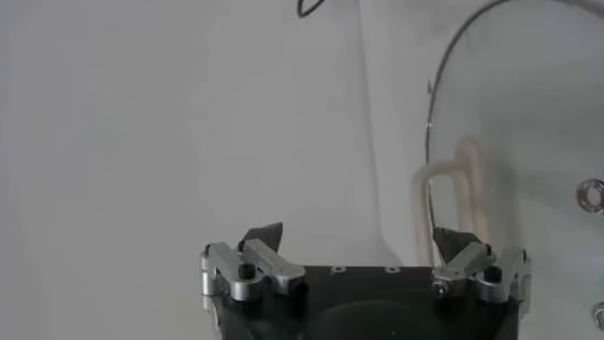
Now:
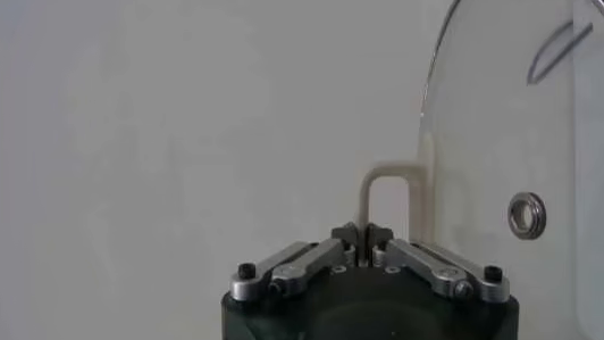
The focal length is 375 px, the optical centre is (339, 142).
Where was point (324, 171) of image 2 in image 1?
[129, 119]
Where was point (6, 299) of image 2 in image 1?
out of view
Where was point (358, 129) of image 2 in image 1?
[159, 76]
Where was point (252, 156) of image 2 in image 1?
[53, 109]
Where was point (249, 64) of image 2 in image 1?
[41, 17]
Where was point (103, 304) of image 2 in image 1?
out of view
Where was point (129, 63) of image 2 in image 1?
out of view
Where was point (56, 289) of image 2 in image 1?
out of view
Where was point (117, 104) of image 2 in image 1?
out of view
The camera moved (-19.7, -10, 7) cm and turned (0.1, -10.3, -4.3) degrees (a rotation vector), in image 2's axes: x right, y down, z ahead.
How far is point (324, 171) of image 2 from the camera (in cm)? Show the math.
Same point in image 1: (129, 119)
Lens distortion: small
With the camera's turn undone = (129, 119) rotated by (-0.1, 10.3, 4.3) degrees = (212, 109)
Disparity in x = 212 - 324 = -112 px
Pixels from centre = 212 - 339 = -127 px
Depth = (focal length · move right - pixels from centre · move ahead) / disparity = (375 · (-19.7) - (-127) · 7) / (-112) = (-7387.5 - (-889)) / (-112) = -6498.5 / (-112) = 58.0 cm
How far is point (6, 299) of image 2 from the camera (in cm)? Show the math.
Same point in image 1: out of view, so can't triangulate
Depth ≈ 62.6 cm
